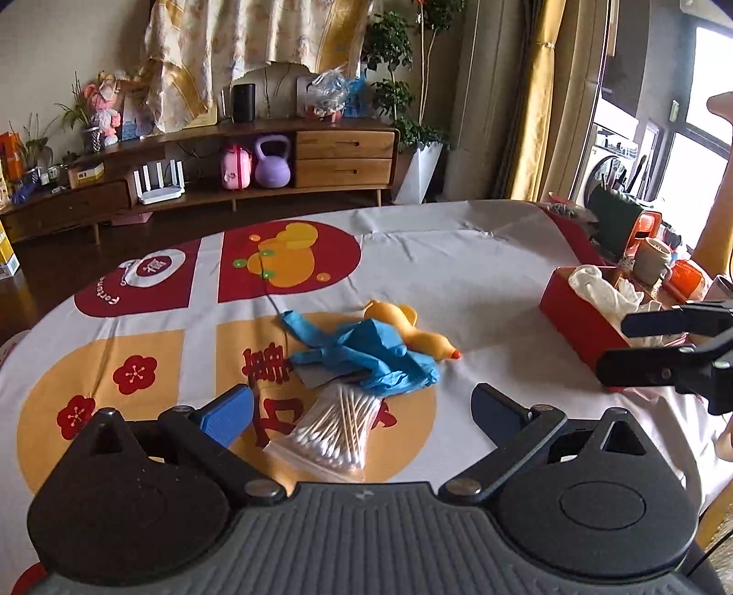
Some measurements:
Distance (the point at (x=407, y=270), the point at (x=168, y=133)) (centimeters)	154
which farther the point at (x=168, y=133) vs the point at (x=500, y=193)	point at (x=500, y=193)
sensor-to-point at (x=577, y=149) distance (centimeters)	143
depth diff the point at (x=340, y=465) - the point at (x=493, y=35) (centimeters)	-100
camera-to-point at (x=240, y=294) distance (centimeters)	41
